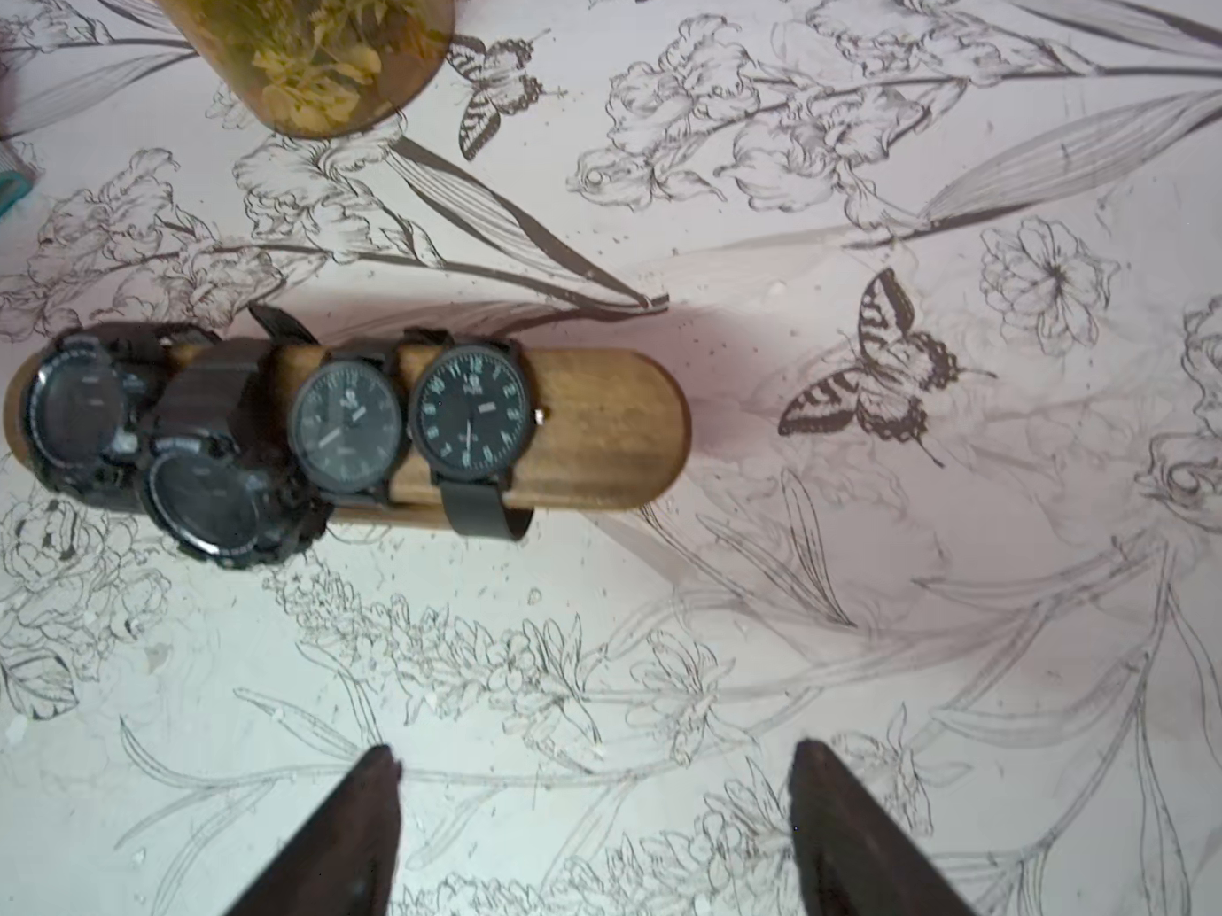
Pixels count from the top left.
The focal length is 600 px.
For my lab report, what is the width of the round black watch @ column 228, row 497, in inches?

Around 1.9 in, I'd say.

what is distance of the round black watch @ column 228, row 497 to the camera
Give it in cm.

Somewhere near 19.2 cm.

